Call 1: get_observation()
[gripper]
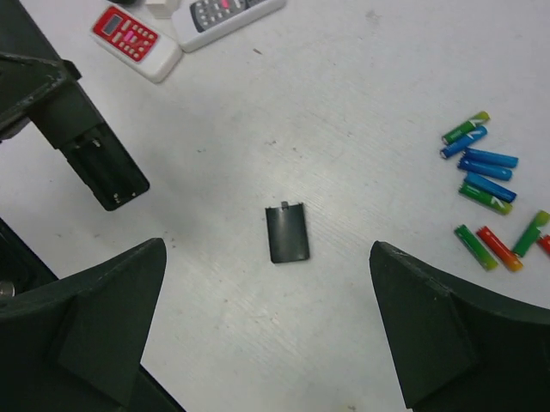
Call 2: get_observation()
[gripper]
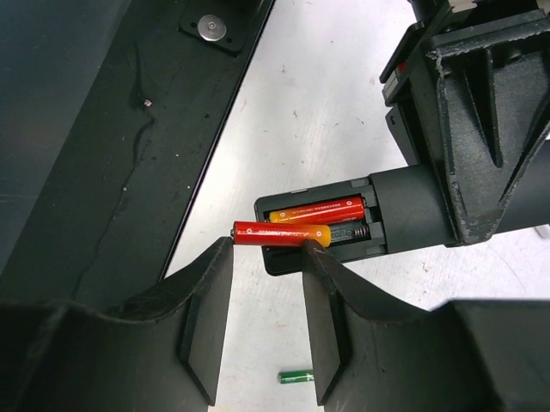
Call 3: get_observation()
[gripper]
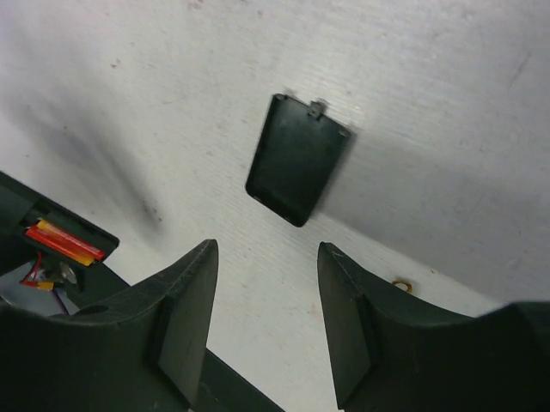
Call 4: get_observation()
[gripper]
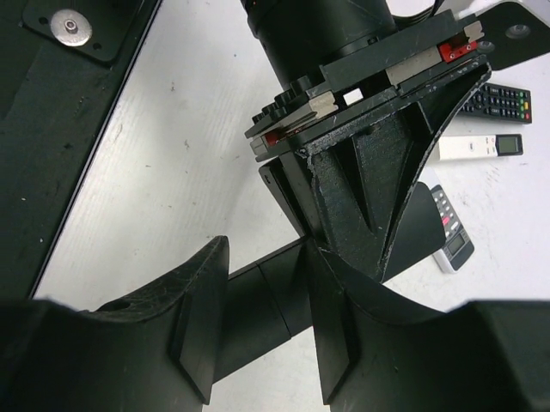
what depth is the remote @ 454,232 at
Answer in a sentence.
The picture puts the remote @ 454,232 at a depth of 0.407 metres.
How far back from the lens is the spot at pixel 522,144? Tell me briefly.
The spot at pixel 522,144 sits 0.447 metres from the camera.
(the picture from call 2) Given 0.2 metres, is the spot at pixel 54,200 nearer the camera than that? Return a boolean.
false
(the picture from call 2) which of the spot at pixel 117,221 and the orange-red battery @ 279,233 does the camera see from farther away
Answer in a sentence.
Comparing the spot at pixel 117,221 with the orange-red battery @ 279,233, the object at greater depth is the spot at pixel 117,221.
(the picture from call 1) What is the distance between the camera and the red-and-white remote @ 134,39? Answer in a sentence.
The red-and-white remote @ 134,39 has a depth from the camera of 0.407 metres.
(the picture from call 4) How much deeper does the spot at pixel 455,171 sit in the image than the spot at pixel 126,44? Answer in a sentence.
Along the optical axis, the spot at pixel 455,171 is offset behind the spot at pixel 126,44 by 0.141 metres.
